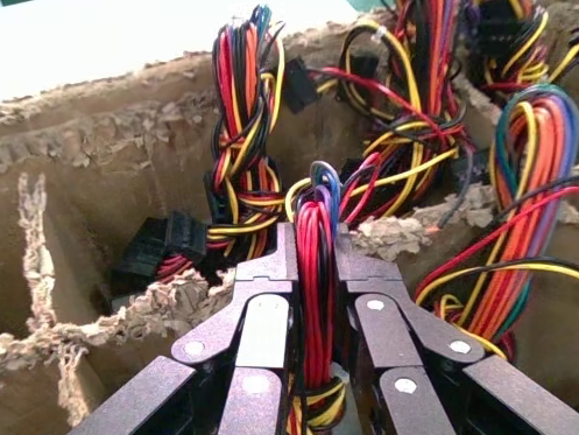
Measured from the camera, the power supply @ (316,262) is 140 mm away.
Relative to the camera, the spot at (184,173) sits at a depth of 256 mm.
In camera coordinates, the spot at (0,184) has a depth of 220 mm.
